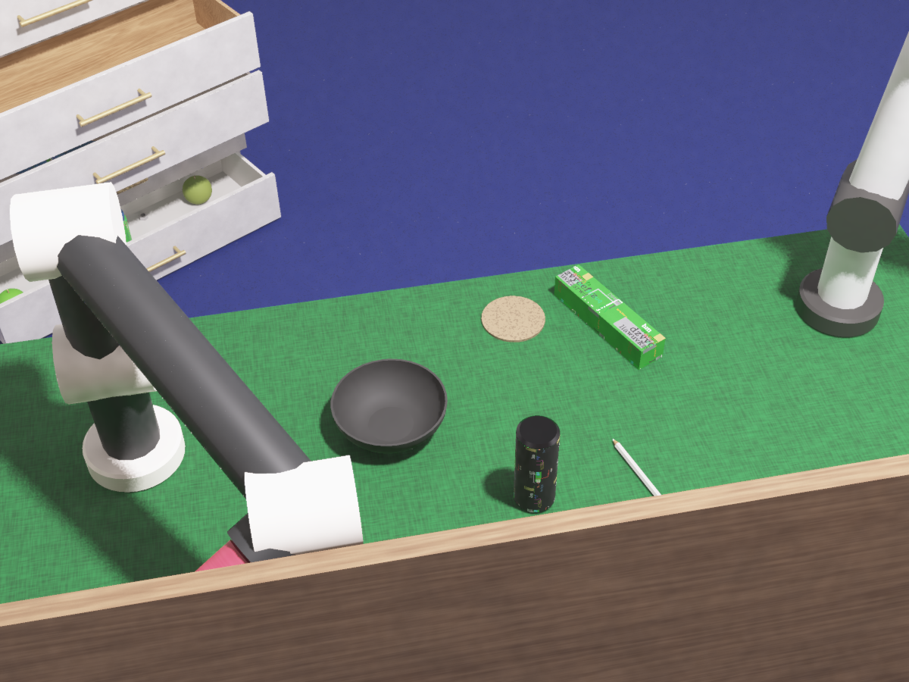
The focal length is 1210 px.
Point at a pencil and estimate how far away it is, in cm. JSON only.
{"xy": [636, 468], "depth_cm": 157.0}
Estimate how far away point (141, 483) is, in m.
1.55
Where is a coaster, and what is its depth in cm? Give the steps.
Position in the image: (513, 319)
Opposite edges: (482, 319), (545, 319)
Size in the image = 545 − 482 = 63 px
Real size ≈ 9.2 cm
Depth = focal length × real size ÷ size in the image = 1210 × 9.2 ÷ 63 = 176.7 cm
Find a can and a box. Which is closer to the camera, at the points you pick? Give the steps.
Can: pixel (535, 463), depth ≈ 145.7 cm
Box: pixel (609, 317), depth ≈ 172.4 cm
Comparison: 145.7 < 172.4
Closer: can
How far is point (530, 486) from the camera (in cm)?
149.2
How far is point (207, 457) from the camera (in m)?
1.60
